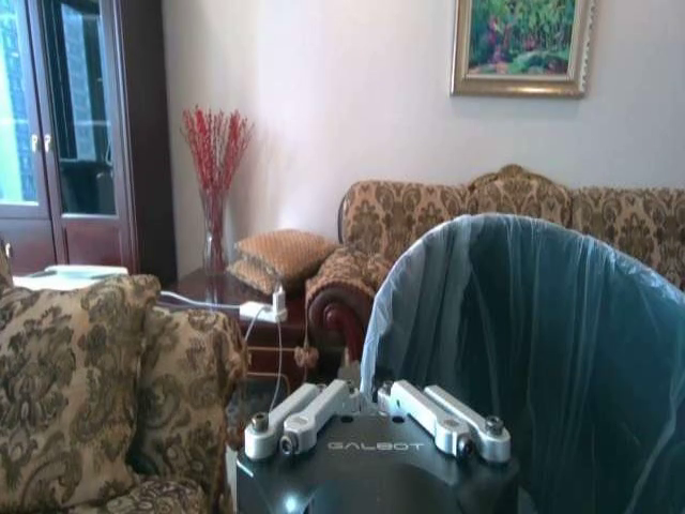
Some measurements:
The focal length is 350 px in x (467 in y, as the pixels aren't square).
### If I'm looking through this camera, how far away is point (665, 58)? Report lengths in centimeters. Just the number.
206.3

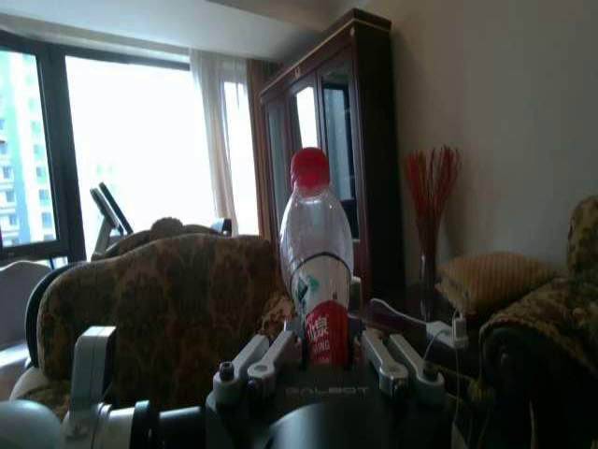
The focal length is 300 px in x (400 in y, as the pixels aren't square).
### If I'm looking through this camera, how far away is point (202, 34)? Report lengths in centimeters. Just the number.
281.3

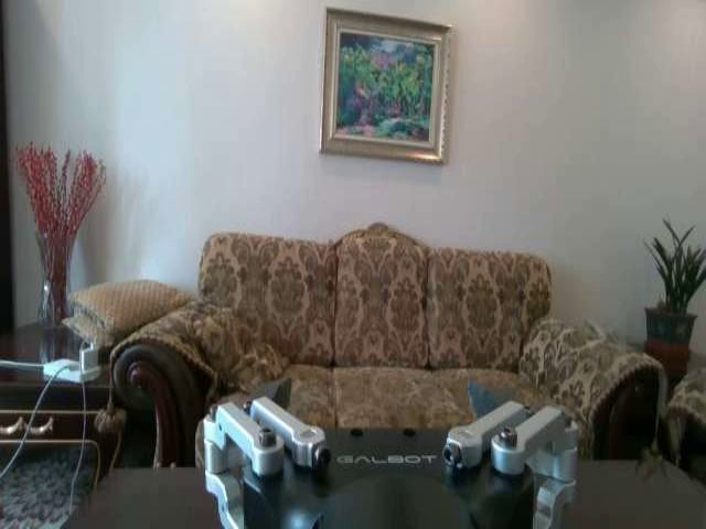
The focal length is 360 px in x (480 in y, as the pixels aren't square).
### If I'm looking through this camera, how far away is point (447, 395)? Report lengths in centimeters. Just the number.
165.7

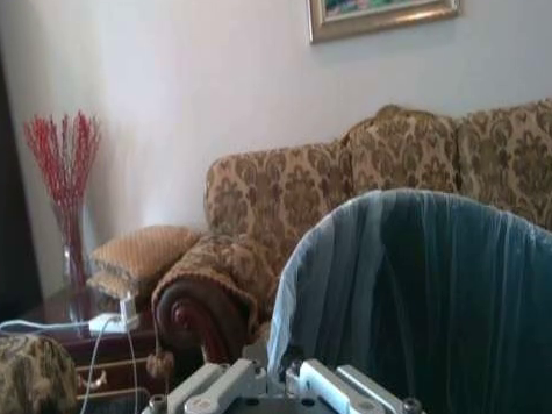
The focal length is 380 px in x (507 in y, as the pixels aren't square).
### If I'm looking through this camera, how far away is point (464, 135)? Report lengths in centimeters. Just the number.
192.7

